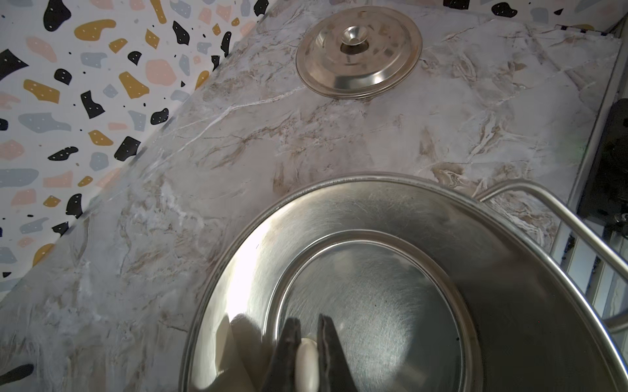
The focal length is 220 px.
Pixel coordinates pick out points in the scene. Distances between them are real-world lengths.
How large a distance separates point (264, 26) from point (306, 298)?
2.011ft

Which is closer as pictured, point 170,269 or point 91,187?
point 170,269

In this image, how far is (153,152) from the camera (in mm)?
463

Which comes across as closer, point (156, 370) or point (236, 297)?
point (236, 297)

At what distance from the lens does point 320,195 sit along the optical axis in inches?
7.53

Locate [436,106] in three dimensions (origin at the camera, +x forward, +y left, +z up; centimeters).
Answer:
(38.8, -22.3, 16.0)

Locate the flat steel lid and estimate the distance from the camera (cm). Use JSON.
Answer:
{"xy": [358, 50], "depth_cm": 45.0}

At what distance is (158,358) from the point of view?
0.315m

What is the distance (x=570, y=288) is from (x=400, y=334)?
184 millimetres

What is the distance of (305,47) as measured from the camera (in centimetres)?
49.8

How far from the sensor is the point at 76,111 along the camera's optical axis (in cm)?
39.8

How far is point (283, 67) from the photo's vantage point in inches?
19.35

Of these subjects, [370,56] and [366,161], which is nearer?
[366,161]

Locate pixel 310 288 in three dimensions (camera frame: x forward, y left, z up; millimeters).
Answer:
(311, 0, -113)

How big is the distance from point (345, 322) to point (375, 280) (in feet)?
0.213

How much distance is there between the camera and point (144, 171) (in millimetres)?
448

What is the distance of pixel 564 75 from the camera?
0.370 meters

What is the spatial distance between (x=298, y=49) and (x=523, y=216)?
0.512 m
